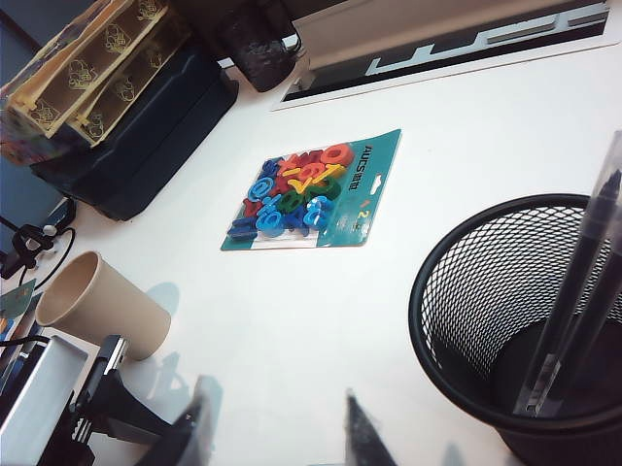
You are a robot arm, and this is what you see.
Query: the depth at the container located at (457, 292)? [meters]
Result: Roughly 0.20 m.
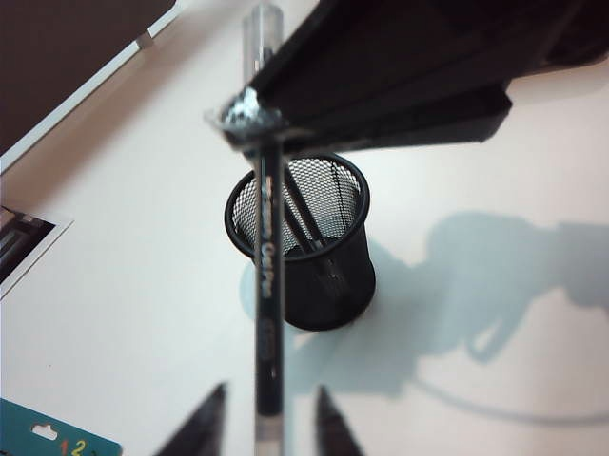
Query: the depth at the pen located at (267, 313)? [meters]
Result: Roughly 0.12 m.
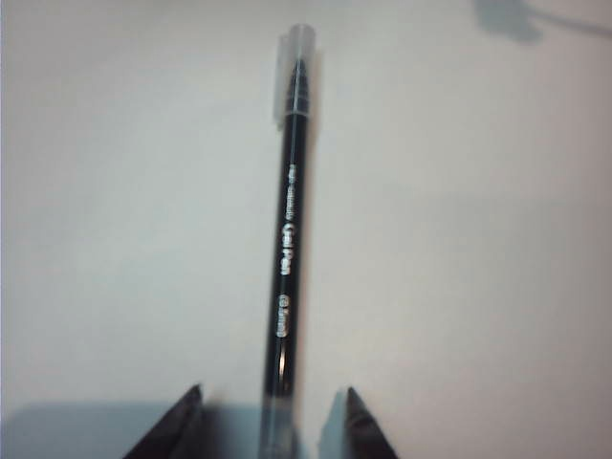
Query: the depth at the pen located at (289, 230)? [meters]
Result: Roughly 0.12 m.
